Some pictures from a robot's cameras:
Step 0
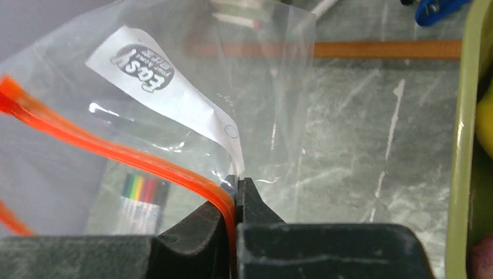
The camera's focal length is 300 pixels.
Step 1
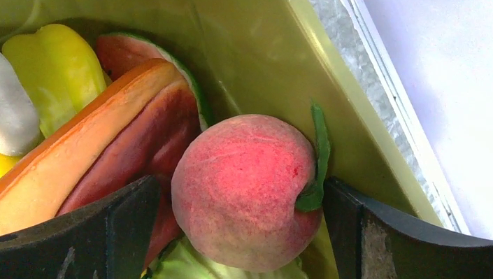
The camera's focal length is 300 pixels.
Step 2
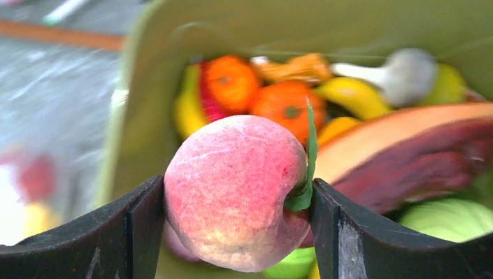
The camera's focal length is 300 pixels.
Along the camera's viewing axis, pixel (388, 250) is 58 millimeters out.
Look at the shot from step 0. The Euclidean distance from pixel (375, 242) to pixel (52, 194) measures 638 millimeters.
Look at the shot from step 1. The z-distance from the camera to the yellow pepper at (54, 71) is 156 millimeters.
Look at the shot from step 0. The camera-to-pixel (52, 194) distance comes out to 547 millimeters.
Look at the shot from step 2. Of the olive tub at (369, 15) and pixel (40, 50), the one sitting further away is pixel (40, 50).
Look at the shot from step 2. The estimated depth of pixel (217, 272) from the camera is 295 millimeters.
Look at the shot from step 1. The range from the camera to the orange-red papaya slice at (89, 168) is 135 millimeters.
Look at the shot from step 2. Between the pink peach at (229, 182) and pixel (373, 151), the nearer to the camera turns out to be the pink peach at (229, 182).
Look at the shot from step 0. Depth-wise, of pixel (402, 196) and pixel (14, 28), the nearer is pixel (402, 196).
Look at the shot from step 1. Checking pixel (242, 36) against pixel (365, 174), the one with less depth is pixel (365, 174).
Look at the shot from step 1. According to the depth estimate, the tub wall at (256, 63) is 143 millimeters from the camera.
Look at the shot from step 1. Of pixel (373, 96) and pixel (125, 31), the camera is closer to pixel (125, 31).
